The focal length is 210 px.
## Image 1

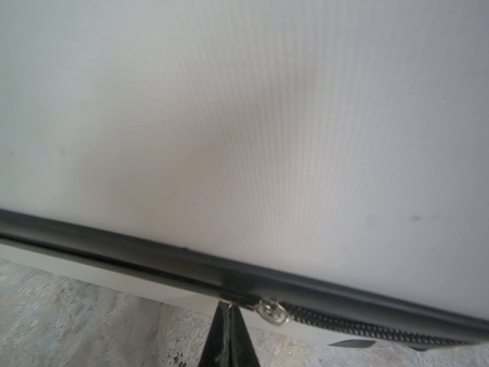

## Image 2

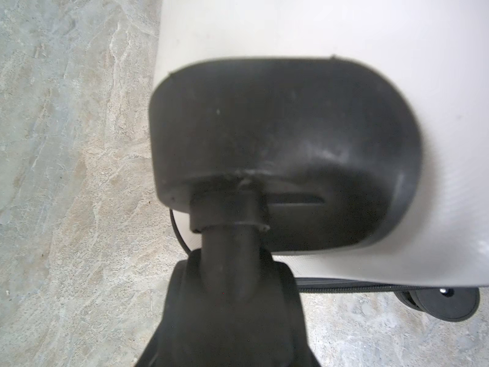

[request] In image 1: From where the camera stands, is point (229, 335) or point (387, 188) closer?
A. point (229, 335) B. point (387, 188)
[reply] B
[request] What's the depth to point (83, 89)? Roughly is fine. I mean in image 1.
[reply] 4 centimetres
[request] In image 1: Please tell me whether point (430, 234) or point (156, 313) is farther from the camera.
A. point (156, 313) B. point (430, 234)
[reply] A
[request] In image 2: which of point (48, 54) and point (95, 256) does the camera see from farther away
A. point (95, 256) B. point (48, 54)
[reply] B
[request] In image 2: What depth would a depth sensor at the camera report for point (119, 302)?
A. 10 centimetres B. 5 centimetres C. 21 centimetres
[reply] C
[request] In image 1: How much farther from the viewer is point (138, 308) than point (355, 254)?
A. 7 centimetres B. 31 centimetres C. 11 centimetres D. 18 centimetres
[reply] C
